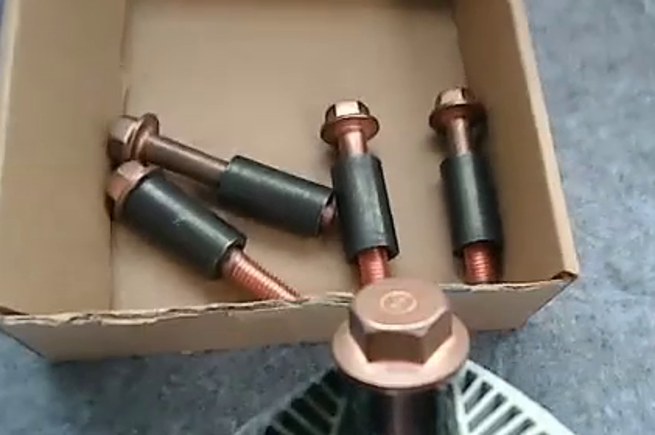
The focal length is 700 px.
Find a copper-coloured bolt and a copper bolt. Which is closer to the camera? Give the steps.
Copper-coloured bolt: pixel (184, 226), depth ~ 21.4 cm
Copper bolt: pixel (402, 342), depth ~ 10.2 cm
Compare the depths: 10.2 < 21.4
Closer to the camera: copper bolt
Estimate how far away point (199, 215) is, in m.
0.216
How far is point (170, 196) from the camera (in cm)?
21.6
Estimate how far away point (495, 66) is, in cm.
24.4
